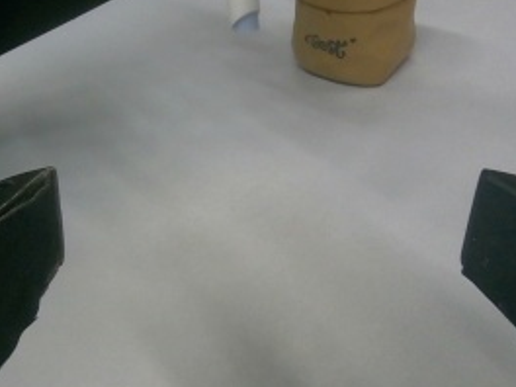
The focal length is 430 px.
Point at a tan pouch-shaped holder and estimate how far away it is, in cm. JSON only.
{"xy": [352, 40], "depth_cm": 27.1}
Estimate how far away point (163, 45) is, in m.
0.404
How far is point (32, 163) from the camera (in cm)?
32.0
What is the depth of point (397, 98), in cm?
28.0
